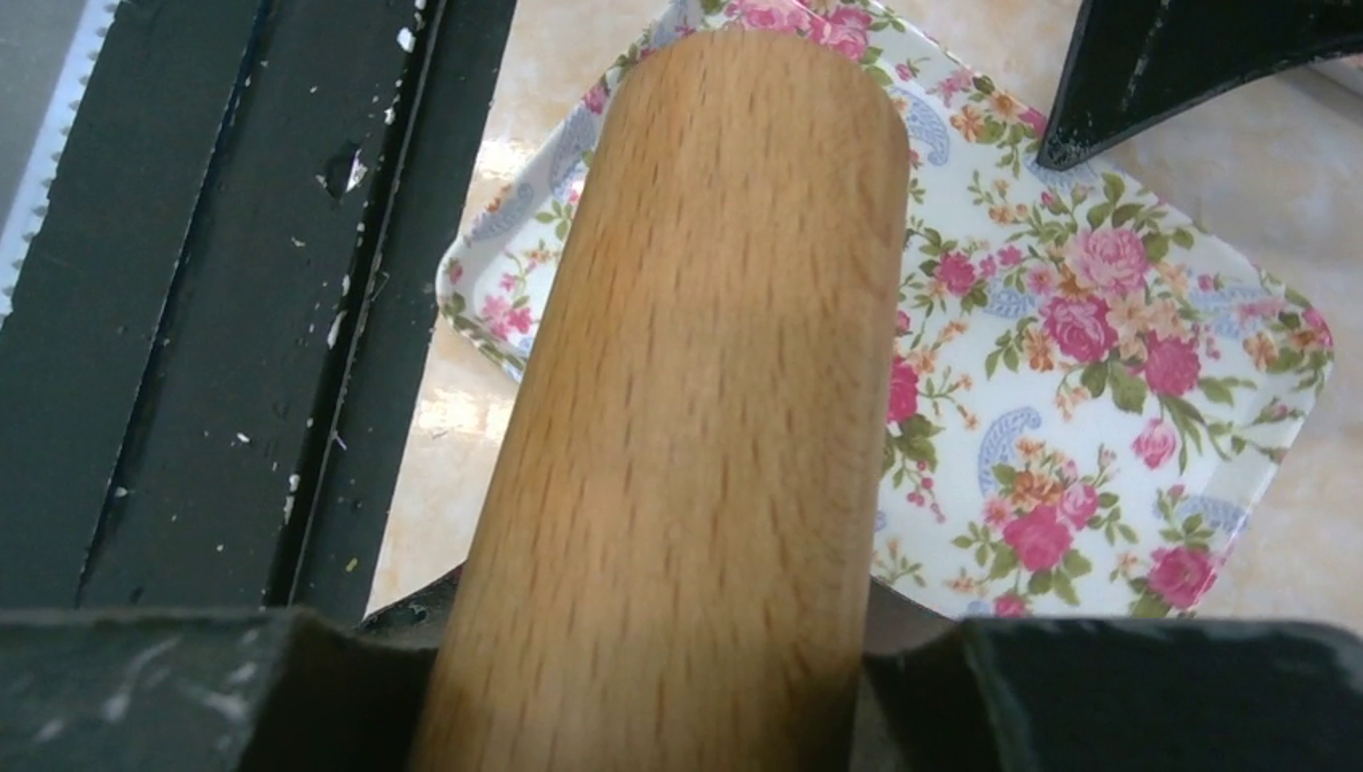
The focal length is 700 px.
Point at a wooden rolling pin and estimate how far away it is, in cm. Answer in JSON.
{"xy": [650, 650], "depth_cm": 6.9}
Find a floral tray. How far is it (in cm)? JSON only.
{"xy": [1109, 373], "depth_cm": 27.7}
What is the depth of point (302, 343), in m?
0.26
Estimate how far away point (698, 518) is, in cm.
7.5
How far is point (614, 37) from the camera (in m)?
0.29
